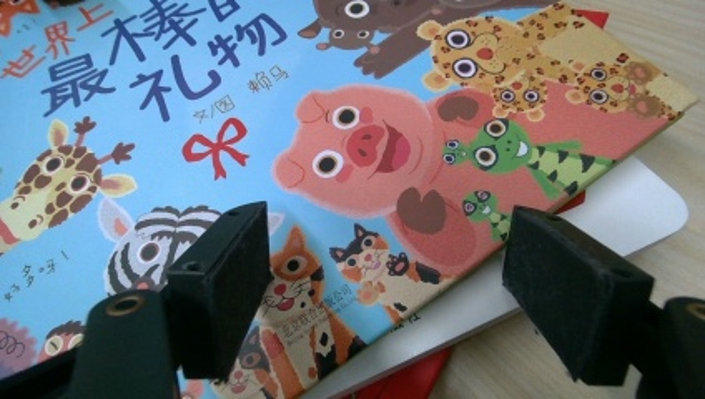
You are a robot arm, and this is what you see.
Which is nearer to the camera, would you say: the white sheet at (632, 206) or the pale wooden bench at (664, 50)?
white sheet
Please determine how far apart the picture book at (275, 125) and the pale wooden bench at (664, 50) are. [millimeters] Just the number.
170
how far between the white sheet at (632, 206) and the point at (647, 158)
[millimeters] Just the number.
49
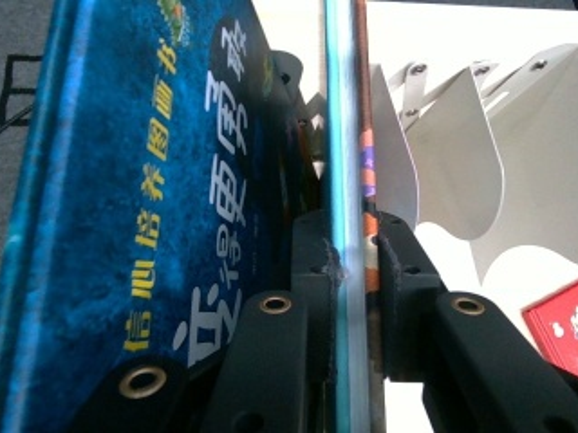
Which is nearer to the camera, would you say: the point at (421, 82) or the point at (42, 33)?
point at (421, 82)
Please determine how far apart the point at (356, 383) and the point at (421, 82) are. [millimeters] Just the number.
215
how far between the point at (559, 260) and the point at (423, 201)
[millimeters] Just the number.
189
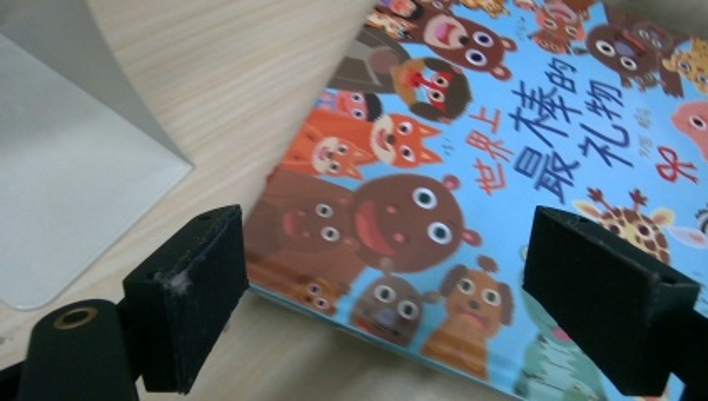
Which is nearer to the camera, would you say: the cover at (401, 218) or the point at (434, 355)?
point at (434, 355)
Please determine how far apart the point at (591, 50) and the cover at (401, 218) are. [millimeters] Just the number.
177
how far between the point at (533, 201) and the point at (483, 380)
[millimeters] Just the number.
79
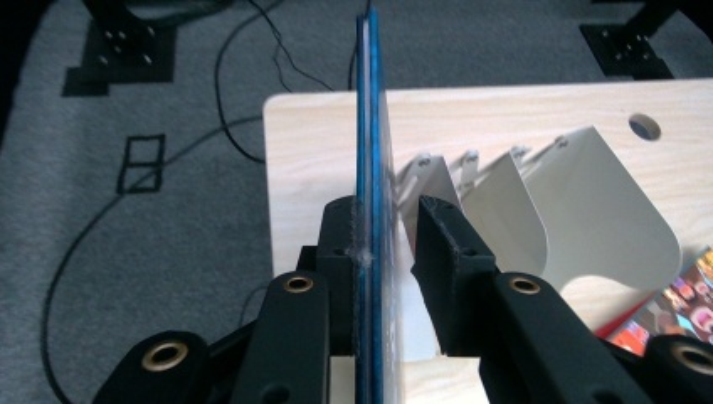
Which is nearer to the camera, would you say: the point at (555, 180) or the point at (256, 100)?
point at (555, 180)
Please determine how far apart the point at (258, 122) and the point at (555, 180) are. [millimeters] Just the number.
1039
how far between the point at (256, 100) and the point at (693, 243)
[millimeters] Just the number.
1177
